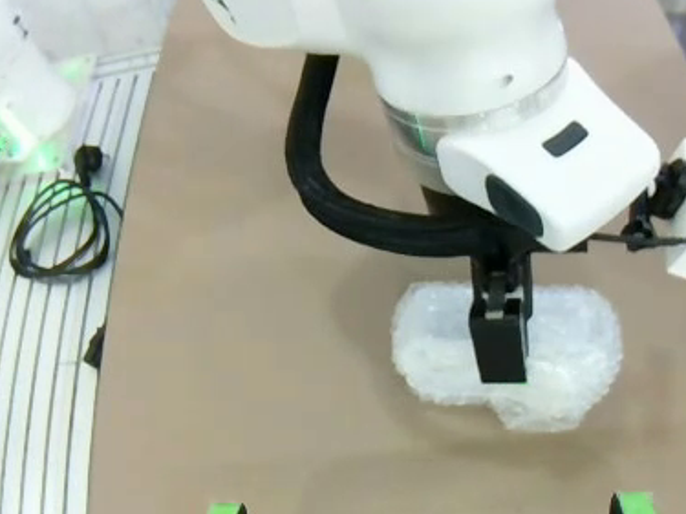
### What depth would a depth sensor at the camera report for the surface at (560, 432) (mm)? Leave out the unit.
465

### Tell me the distance between the camera and the surface at (436, 235). Use mm. Leave out the unit.
315

### Is the surface at (77, 353) further back in the scene than the surface at (75, 180)?
No.

### Which is farther from the spot the photo was taken from, the surface at (55, 207) or the surface at (359, 416)?
surface at (55, 207)

### Find the depth of the surface at (107, 235). Use mm. Leave out the unit.
794

### The surface at (75, 180) and the surface at (77, 353): distance (mm)? Leave out the unit.
254

